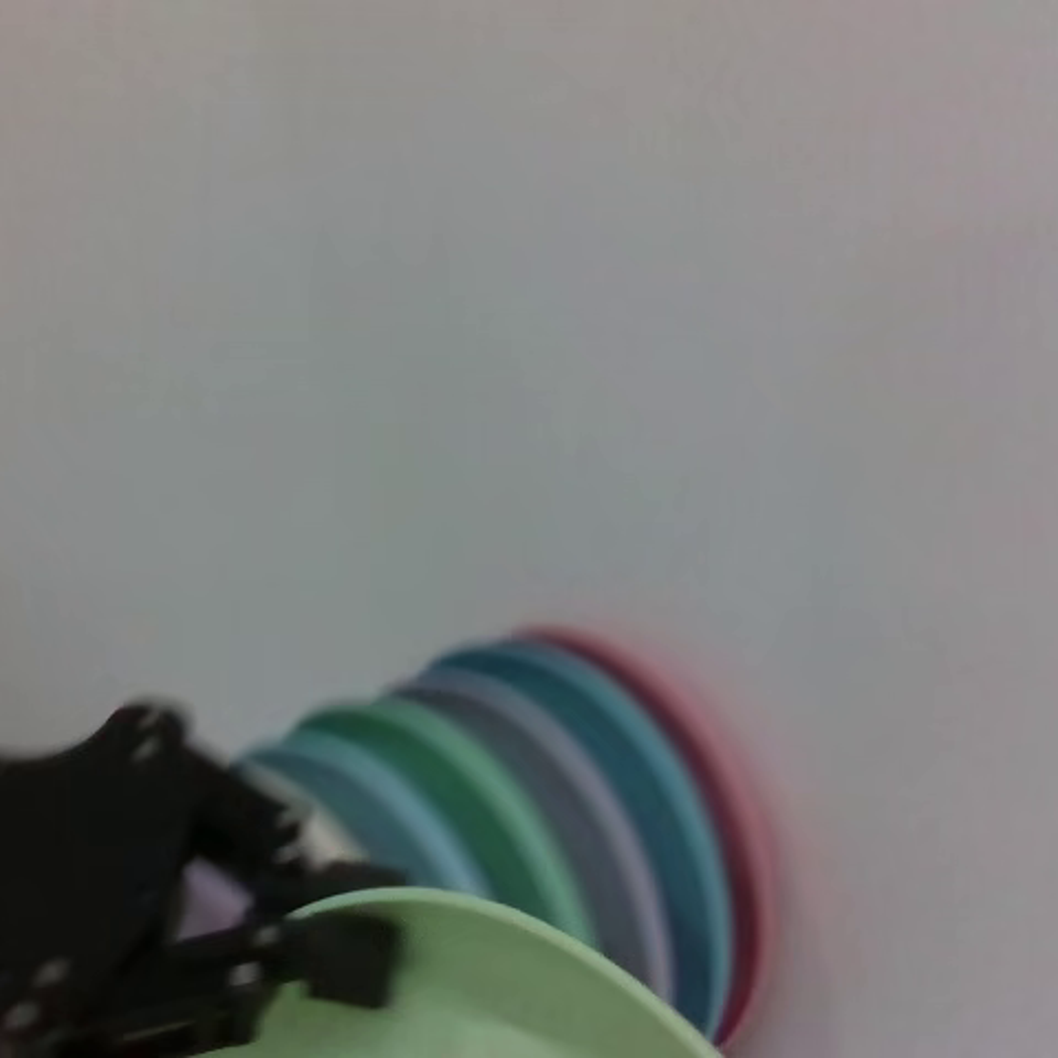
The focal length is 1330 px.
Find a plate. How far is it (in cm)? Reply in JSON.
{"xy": [450, 770], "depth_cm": 45.5}
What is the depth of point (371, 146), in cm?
55.5
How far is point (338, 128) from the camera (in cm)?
56.0
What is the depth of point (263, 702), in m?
0.708
